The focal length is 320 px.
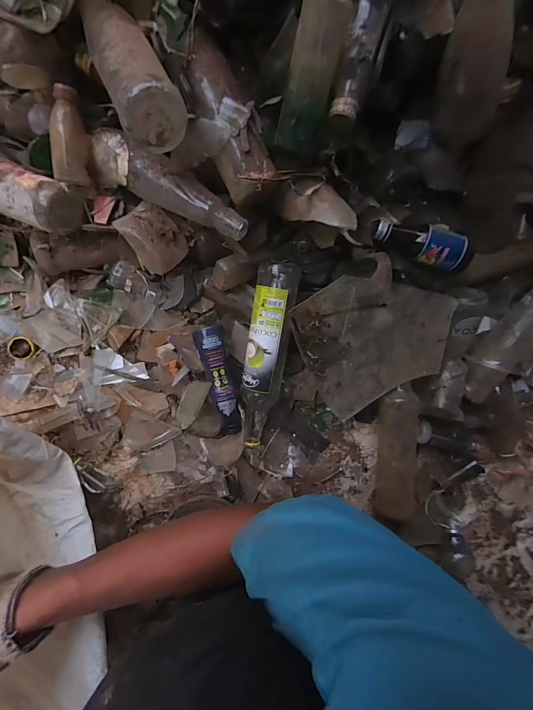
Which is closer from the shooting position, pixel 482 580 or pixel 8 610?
pixel 8 610

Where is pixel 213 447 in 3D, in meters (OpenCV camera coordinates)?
(-0.082, 0.142, 0.494)

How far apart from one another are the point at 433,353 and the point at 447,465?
0.227 meters

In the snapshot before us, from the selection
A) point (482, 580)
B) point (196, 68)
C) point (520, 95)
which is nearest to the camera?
point (196, 68)

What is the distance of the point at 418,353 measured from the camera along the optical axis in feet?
1.591

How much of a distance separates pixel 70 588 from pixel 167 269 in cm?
37.2

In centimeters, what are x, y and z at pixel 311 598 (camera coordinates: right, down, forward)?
(3.3, 17.7, 23.4)

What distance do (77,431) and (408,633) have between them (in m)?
0.465

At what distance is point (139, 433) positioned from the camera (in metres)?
0.480

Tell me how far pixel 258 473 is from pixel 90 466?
0.253 metres

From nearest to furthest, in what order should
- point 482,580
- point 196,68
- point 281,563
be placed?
point 281,563, point 196,68, point 482,580

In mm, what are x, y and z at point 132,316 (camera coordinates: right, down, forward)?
(-204, -59, 491)

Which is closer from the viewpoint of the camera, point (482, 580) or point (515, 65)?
point (515, 65)

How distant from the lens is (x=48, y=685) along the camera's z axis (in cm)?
35.3

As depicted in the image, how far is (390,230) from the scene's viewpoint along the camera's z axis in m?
0.439

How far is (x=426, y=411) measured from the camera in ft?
1.683

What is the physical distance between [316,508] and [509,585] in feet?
1.750

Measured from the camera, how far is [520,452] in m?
0.609

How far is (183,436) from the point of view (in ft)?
1.635

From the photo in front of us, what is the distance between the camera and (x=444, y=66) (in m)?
0.331

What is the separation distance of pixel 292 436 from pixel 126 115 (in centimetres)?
45.1

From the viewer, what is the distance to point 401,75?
1.184 feet

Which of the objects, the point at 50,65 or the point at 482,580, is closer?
the point at 50,65
